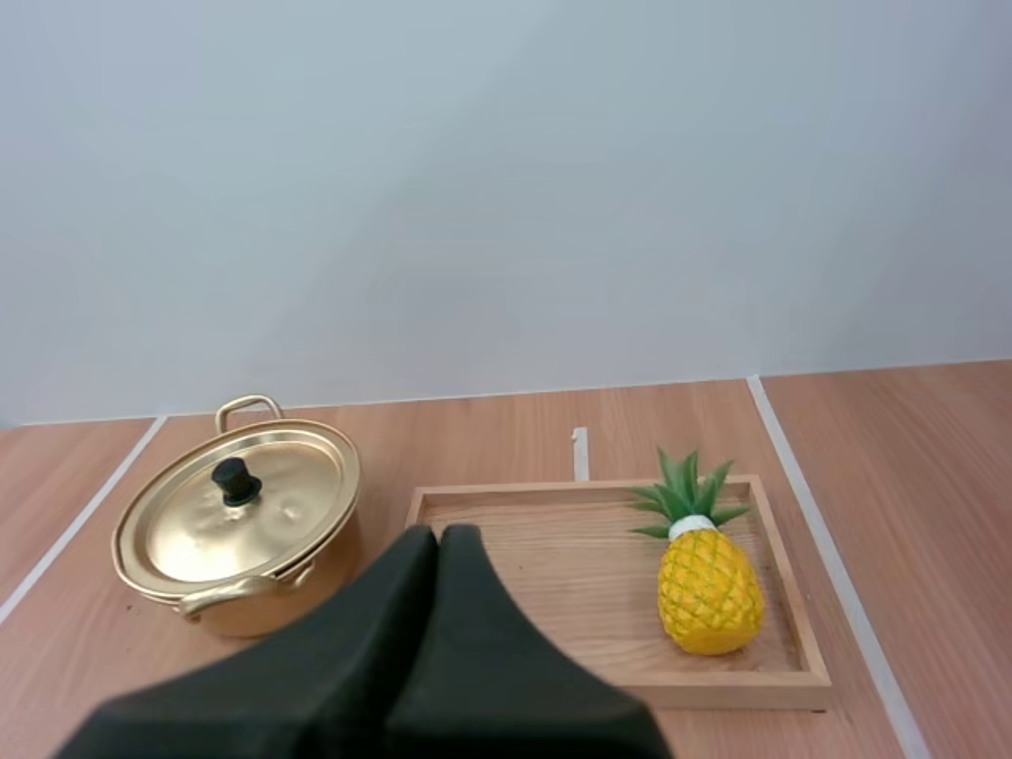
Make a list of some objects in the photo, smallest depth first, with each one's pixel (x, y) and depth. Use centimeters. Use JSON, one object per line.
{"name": "yellow toy pineapple", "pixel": [710, 598], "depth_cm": 32.6}
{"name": "gold metal pot", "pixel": [252, 528], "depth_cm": 40.1}
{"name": "wooden tray", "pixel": [568, 555], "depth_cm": 43.0}

